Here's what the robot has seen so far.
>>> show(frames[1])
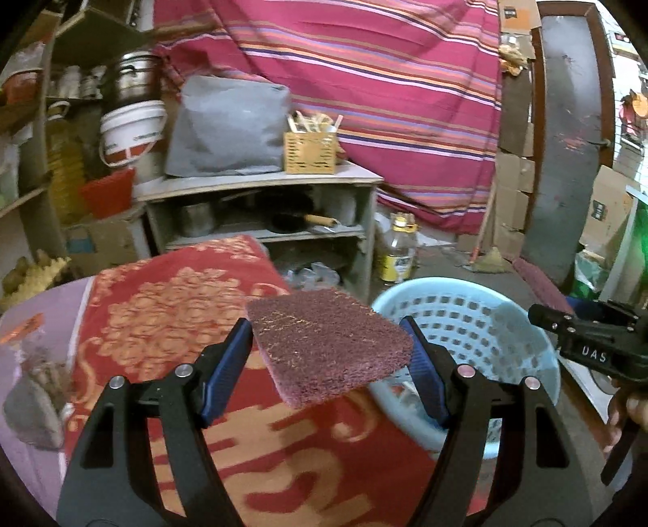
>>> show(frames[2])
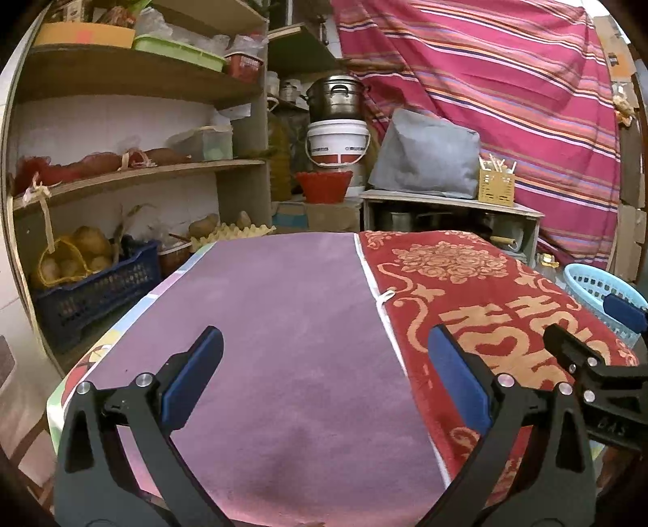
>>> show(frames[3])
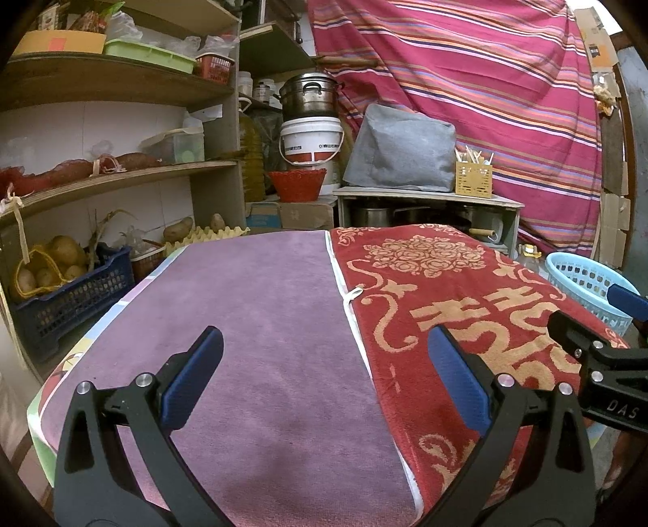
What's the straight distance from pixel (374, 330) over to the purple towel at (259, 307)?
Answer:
~14.1 cm.
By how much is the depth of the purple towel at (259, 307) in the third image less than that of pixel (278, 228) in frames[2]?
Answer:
66.7 cm.
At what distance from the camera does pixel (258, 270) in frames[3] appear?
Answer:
~40.6 cm.
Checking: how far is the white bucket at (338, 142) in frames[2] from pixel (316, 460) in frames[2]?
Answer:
~112.0 cm.
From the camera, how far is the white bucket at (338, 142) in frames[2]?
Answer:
~103.4 cm.
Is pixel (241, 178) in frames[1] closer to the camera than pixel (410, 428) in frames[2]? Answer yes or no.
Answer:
No.
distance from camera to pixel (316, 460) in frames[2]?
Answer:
~12.3 cm.
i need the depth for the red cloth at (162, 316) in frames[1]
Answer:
~27.2 cm.
